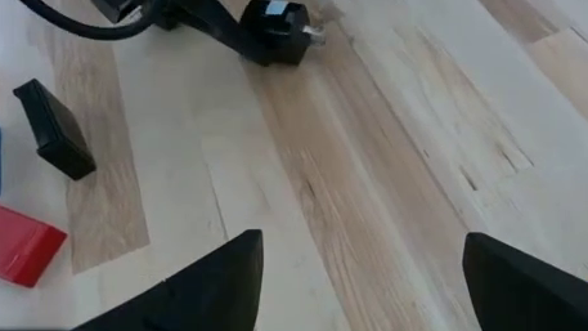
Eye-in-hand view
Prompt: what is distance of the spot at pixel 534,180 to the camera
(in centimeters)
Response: Maybe 22.2 cm.

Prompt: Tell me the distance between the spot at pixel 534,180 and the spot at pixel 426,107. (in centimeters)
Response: My estimate is 7.6 cm.

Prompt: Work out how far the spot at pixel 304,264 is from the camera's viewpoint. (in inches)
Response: Depth: 8.8 in.

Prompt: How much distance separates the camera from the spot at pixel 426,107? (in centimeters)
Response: It's about 25.8 cm away.

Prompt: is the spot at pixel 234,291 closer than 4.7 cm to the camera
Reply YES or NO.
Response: NO.

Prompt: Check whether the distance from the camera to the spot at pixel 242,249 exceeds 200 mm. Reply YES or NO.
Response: NO.

